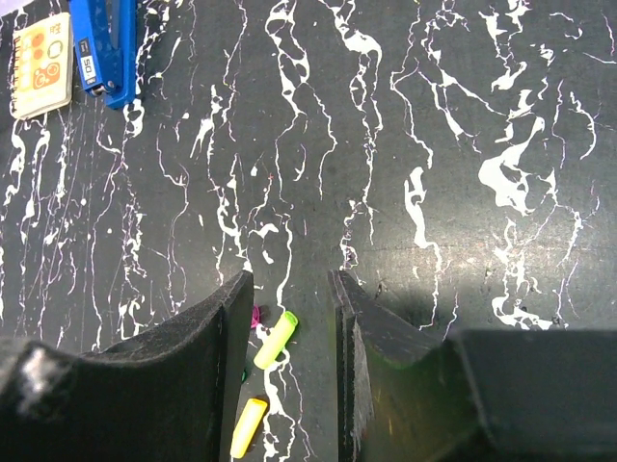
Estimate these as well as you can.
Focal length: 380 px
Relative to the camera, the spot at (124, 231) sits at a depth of 33.6 centimeters.
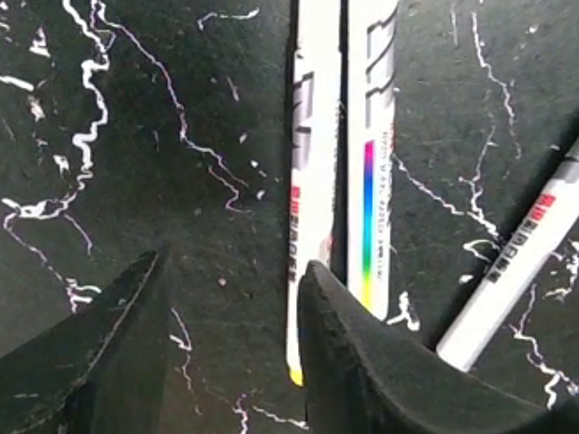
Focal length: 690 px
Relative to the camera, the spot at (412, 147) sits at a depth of 17.0 centimeters.
